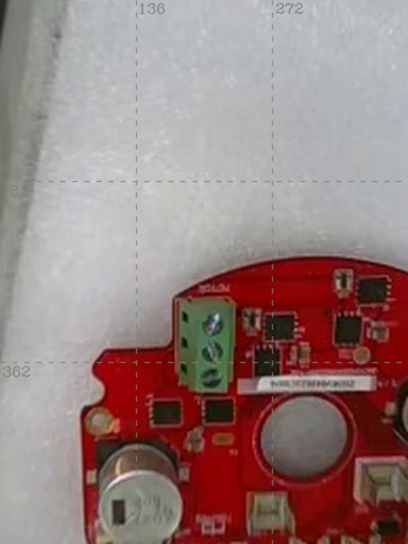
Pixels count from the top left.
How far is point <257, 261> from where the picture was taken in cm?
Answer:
16.6
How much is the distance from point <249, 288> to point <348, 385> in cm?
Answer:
2.9
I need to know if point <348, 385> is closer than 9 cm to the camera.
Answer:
no
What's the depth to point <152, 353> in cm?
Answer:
16.6
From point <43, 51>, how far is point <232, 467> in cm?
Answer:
8.9
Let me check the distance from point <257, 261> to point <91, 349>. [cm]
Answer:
3.8
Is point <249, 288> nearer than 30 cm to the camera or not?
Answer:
yes
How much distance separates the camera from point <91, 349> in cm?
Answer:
16.8
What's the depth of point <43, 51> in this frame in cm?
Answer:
15.2
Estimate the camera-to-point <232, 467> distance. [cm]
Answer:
16.9
